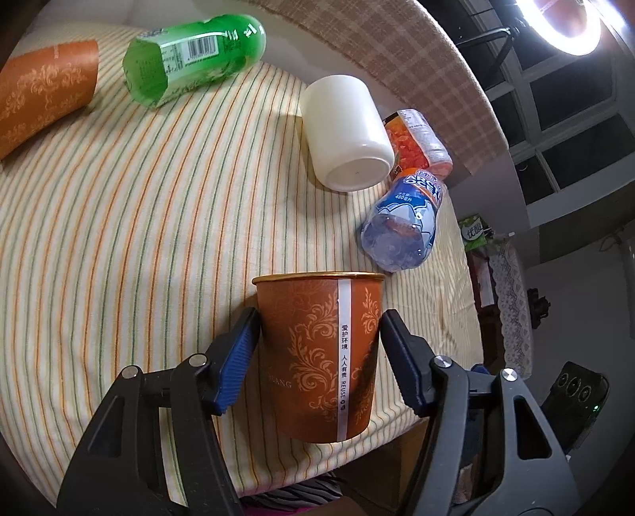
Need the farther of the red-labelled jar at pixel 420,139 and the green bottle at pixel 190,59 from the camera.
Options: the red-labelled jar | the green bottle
the red-labelled jar
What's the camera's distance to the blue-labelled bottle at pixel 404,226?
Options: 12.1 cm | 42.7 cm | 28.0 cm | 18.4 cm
18.4 cm
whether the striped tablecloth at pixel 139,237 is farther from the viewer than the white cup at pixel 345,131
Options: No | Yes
No
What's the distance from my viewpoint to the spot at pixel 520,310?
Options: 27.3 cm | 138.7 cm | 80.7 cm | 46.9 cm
80.7 cm
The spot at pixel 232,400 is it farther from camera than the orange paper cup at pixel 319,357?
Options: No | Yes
No
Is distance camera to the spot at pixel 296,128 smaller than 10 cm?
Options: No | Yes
No
